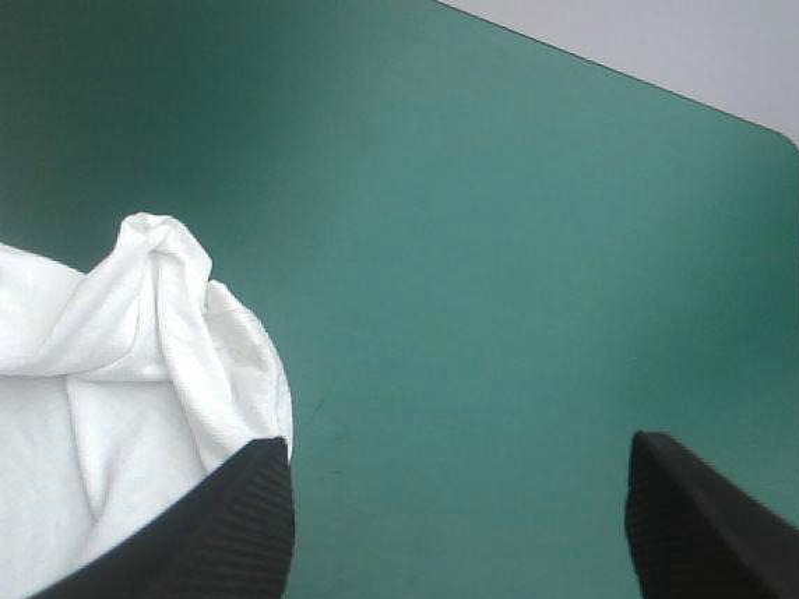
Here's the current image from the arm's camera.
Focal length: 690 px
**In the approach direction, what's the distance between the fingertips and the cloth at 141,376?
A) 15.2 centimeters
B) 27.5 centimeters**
B

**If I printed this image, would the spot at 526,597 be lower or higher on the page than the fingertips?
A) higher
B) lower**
B

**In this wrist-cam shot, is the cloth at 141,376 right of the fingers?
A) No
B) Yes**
A

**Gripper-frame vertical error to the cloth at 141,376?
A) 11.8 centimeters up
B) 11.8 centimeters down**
B

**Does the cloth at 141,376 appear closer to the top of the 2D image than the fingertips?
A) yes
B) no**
A

